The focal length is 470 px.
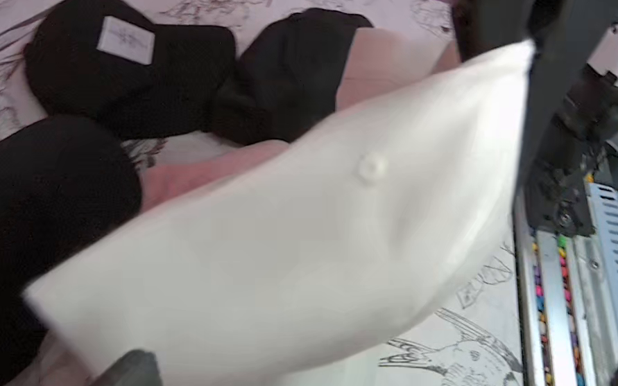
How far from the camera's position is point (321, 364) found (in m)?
0.146

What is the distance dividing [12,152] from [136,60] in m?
0.135

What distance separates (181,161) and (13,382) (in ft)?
0.673

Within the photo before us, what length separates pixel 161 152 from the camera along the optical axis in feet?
1.708

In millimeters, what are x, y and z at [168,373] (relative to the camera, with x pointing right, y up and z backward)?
(-37, -45, -147)

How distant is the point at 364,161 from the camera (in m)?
0.136

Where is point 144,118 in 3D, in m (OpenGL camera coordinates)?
(-0.168, 0.077, -0.521)

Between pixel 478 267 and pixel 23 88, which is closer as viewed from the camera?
pixel 478 267

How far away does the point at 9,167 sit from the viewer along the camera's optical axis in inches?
18.00

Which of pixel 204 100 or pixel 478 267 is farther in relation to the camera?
pixel 204 100

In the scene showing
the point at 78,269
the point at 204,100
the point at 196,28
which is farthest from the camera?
the point at 196,28

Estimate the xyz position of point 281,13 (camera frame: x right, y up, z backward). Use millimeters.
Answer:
(-37, 238, -645)

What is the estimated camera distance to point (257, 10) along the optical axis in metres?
0.648

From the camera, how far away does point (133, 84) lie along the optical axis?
514 mm

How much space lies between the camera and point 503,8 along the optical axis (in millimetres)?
133

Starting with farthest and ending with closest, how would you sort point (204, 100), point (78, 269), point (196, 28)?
point (196, 28) > point (204, 100) > point (78, 269)

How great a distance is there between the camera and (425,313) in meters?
0.139

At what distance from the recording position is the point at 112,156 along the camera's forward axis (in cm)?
45.9

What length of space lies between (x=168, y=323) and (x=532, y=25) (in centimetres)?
13.7

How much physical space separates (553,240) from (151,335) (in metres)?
0.455

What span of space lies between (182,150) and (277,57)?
138 mm

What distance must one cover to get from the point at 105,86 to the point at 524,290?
18.17 inches
